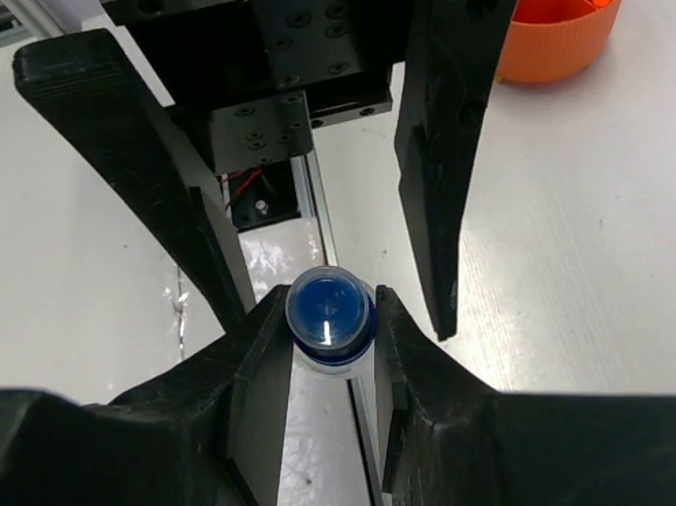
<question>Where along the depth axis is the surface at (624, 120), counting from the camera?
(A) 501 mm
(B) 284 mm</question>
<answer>(A)</answer>
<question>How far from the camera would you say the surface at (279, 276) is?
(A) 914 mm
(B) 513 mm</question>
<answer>(B)</answer>
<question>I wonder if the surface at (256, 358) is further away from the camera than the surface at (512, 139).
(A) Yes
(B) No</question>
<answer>(B)</answer>
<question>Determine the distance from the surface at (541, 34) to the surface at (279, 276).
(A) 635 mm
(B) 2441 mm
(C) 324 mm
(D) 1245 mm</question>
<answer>(C)</answer>
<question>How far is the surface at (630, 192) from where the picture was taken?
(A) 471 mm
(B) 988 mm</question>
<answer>(A)</answer>
